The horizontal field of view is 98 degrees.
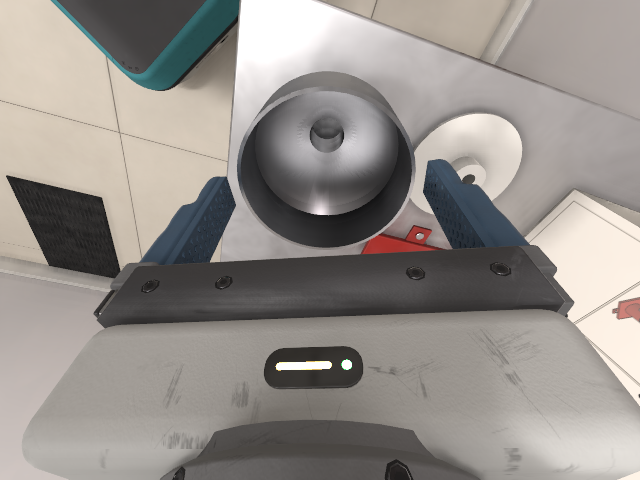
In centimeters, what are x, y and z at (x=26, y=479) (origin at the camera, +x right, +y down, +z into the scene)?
(-107.1, 87.4, 101.8)

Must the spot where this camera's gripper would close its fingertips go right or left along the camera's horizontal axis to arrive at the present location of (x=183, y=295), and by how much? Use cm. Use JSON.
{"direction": "left", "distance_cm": 3.9}

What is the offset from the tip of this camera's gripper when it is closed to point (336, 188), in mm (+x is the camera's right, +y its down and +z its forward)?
(10, -9, 62)

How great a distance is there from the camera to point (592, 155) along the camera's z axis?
0.886ft

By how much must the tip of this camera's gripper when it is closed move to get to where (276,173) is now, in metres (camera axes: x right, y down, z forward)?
(-0.036, -0.017, 0.047)

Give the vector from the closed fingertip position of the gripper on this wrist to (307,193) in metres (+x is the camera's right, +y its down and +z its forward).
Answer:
(-0.013, -0.005, 0.060)

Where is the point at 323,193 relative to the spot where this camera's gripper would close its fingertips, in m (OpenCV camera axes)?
(-0.001, -0.005, 0.062)

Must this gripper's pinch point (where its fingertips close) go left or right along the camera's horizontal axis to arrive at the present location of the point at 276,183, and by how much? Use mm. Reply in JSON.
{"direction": "left", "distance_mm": 36}

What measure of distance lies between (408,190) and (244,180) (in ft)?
0.315

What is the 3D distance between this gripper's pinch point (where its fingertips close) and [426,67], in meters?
0.153

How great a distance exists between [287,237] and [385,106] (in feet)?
0.321

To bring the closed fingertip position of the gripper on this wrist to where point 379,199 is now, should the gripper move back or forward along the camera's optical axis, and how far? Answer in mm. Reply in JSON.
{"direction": "forward", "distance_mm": 40}

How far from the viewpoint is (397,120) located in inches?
5.35

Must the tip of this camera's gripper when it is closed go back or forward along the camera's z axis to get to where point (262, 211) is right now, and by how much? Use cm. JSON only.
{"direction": "forward", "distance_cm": 2.2}

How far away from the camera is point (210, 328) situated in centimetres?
6.3

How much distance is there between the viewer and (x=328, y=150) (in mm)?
232

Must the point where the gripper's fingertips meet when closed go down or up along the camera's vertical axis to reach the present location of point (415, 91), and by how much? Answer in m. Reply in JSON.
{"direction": "up", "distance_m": 0.095}

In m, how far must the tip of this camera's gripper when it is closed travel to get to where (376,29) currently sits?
0.144

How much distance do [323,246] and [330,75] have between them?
101 millimetres

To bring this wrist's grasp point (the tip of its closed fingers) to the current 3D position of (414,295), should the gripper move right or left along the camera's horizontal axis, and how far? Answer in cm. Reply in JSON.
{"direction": "right", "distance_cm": 1.9}
